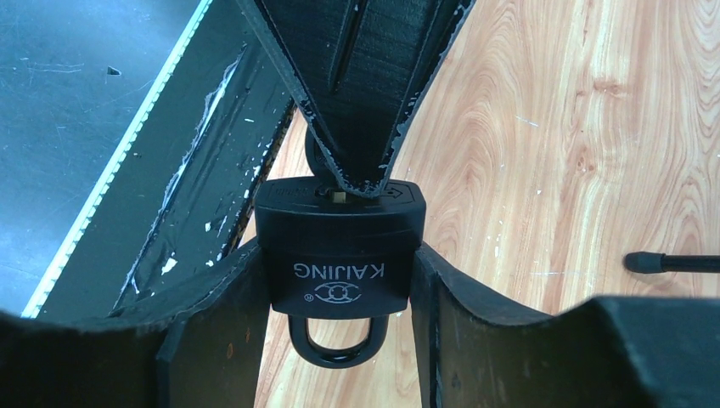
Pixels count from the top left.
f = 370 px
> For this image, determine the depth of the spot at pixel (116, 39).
35.8 centimetres.
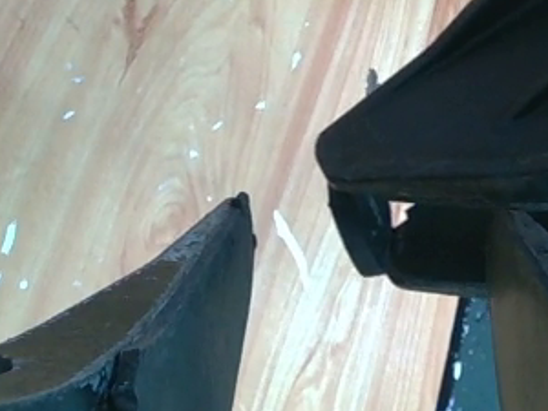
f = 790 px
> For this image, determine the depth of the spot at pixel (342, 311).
31.5 centimetres.
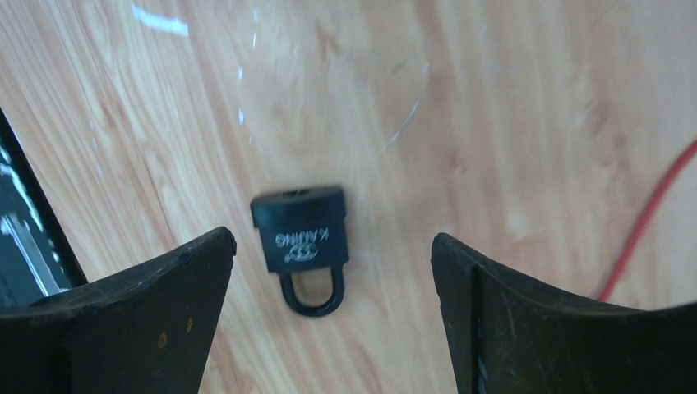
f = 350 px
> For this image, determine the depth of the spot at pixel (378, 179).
23.4 centimetres.
